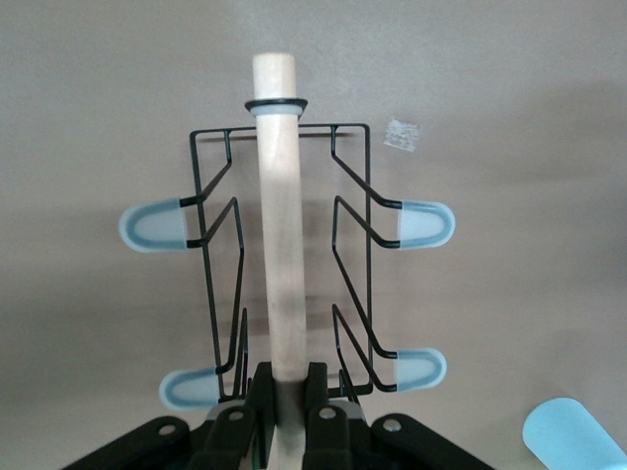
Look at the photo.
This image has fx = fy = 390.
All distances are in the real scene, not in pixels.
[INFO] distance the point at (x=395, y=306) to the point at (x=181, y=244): 258 millimetres
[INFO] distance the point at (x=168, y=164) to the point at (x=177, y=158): 9 millimetres
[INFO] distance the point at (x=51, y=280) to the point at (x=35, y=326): 48 millimetres
